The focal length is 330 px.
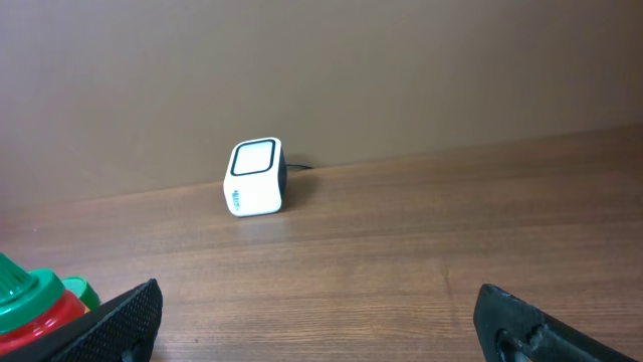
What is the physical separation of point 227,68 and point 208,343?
0.437 metres

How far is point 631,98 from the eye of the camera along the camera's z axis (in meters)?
0.516

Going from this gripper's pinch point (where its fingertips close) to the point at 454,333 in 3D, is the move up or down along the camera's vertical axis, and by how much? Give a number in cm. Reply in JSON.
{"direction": "down", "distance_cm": 9.5}

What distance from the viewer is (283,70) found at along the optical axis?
558mm

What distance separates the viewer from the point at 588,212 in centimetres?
37.3

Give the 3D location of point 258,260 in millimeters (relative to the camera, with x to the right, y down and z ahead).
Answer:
(-76, 103, 414)

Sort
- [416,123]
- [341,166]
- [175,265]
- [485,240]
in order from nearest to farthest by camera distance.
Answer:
[485,240], [175,265], [416,123], [341,166]

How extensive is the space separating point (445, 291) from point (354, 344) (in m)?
0.104

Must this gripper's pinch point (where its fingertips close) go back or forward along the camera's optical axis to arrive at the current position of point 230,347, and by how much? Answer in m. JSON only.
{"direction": "forward", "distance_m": 0.210}

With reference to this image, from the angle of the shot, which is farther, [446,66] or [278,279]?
[446,66]

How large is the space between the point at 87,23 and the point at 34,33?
0.109 metres

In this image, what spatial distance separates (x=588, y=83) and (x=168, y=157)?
2.486 ft

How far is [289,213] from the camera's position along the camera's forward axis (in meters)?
0.504

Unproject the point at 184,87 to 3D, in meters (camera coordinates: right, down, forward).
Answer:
(-0.244, -0.167, 0.591)

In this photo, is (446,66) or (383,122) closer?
(446,66)

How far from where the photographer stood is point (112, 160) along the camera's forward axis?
2.236 ft

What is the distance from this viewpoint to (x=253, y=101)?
0.589 metres

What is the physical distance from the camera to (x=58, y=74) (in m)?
0.607

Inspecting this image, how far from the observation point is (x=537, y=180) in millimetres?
451

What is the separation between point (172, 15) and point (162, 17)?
18 mm

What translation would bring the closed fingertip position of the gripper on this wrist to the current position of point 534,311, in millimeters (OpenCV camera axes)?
(50, -5, -21)

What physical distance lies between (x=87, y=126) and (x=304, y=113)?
444 mm

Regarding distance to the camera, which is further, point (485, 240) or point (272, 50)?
point (272, 50)

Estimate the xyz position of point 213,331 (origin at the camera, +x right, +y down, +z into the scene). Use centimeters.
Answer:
(-10.6, 15.2, 32.6)

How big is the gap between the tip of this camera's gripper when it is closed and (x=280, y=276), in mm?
299

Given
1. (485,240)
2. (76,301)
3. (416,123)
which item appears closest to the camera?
(76,301)

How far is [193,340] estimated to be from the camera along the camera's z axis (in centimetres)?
32.1
